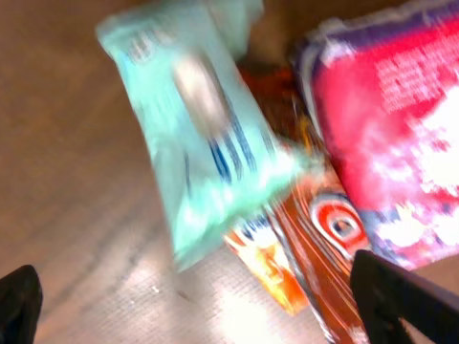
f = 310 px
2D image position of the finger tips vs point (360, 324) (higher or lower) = higher
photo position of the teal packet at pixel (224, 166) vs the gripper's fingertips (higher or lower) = higher
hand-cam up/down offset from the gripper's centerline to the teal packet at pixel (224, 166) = up 0.8 in
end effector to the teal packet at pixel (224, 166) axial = 1.8 in
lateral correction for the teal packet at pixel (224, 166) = right
